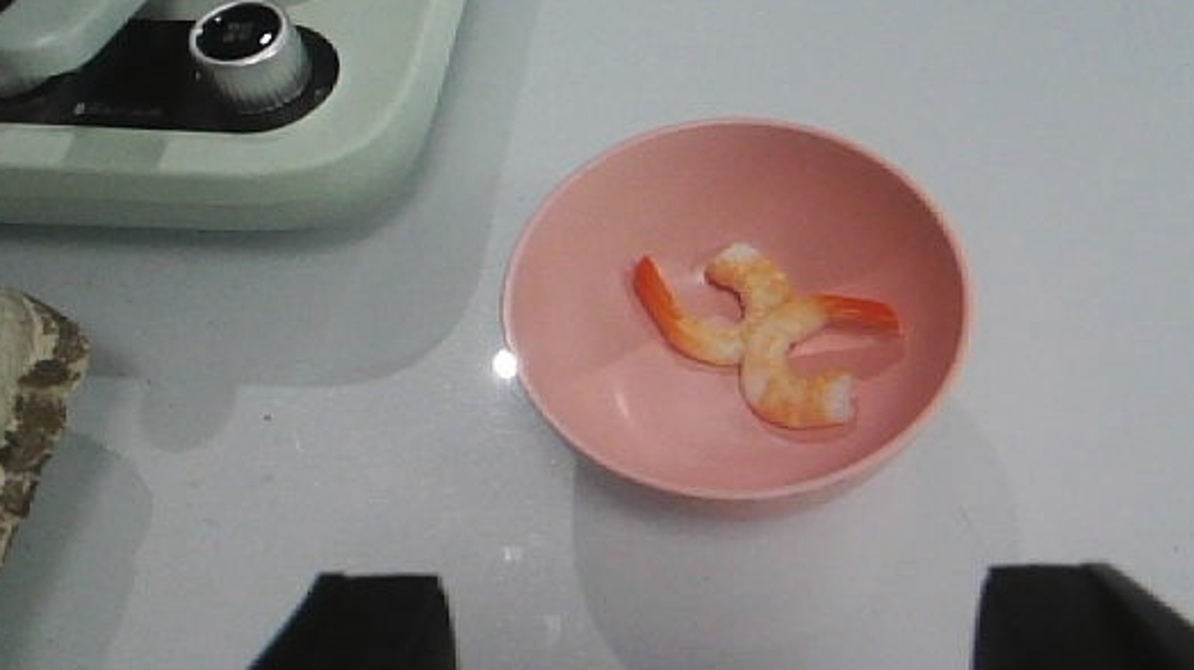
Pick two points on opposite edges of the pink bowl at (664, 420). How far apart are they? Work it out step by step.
True size ≈ 13.1 cm
Edges: (504, 309), (969, 309)
Size in pixels = 969 - 504 = 465 px
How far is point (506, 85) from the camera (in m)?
0.455
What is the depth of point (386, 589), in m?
0.106
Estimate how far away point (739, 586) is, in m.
0.336
